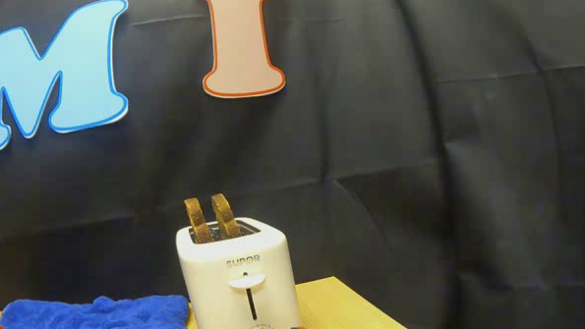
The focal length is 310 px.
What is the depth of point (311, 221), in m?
0.60
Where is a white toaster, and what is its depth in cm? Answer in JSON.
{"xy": [239, 271], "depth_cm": 31.4}
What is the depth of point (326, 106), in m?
0.60
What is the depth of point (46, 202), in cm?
43.5
